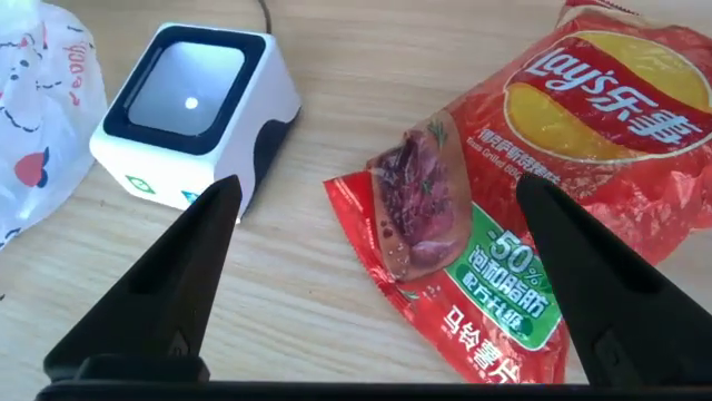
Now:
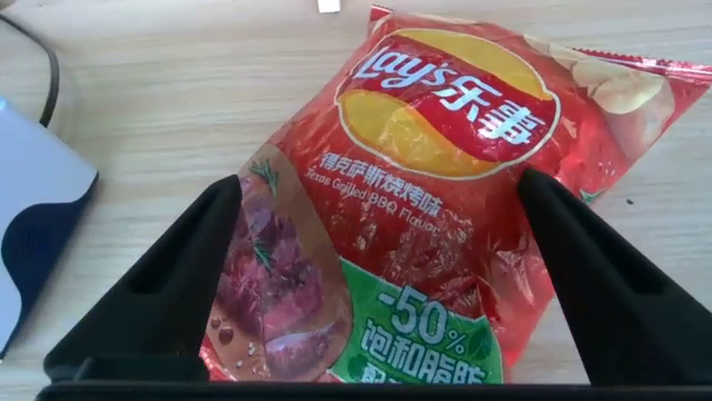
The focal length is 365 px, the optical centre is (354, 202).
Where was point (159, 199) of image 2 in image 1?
[346, 135]
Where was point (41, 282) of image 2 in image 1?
[262, 176]
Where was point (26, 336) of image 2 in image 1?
[250, 211]
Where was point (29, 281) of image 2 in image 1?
[257, 173]
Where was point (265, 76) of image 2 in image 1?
[440, 48]
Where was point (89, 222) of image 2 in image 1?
[292, 141]
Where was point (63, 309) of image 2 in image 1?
[275, 199]
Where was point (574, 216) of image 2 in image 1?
on the gripper
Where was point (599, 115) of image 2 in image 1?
out of view
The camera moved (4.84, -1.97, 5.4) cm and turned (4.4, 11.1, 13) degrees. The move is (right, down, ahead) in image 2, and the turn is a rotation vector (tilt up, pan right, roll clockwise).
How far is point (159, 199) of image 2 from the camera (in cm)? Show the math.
In image 1: (346, 135)
Lens distortion: small
With the camera's turn undone = (346, 135) rotated by (-4.4, -11.1, -13) degrees = (263, 174)
Disparity in x = 263 - 159 = 104 px
Pixels from centre = 263 - 354 = -91 px
Depth = (focal length * move right - pixels from centre * move ahead) / disparity = (365 * 4.84 - (-91) * 5.4) / 104 = (1766.6 - (-491.4)) / 104 = 2258 / 104 = 21.7 cm
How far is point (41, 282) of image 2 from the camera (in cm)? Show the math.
In image 1: (262, 176)
Lens distortion: small
With the camera's turn undone = (262, 176) rotated by (-4.4, -11.1, -13) degrees = (182, 234)
Disparity in x = 182 - 41 = 141 px
Pixels from centre = 182 - 354 = -172 px
Depth = (focal length * move right - pixels from centre * move ahead) / disparity = (365 * 4.84 - (-172) * 5.4) / 141 = (1766.6 - (-928.8)) / 141 = 2695.4 / 141 = 19.1 cm
